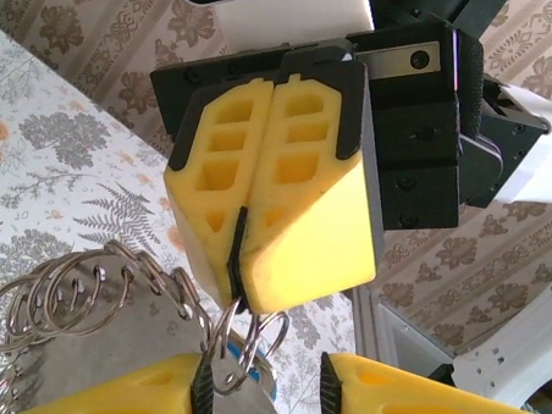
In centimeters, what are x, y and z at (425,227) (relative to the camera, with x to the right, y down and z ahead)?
(5.2, 0.7, 16.9)

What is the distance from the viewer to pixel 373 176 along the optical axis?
4.82 inches

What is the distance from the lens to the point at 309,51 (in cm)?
14.1

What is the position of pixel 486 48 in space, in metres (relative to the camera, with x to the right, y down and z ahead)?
(0.285, -0.216, 0.649)

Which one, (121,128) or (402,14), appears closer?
(402,14)

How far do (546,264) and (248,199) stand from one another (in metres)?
0.852

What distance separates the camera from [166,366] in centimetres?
8.3

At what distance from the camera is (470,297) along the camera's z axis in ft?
2.835

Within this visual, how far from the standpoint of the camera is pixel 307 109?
0.129m

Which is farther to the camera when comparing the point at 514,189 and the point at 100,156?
the point at 100,156

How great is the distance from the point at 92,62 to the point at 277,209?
0.691 metres

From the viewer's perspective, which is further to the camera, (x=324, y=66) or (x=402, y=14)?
(x=402, y=14)

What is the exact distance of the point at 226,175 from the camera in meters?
0.119

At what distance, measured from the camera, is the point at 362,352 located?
70.4 cm

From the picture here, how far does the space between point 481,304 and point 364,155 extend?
85.8cm

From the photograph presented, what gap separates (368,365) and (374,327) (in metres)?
0.728

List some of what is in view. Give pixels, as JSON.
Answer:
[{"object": "keyring", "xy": [71, 286]}]

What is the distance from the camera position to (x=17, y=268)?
40.2 centimetres
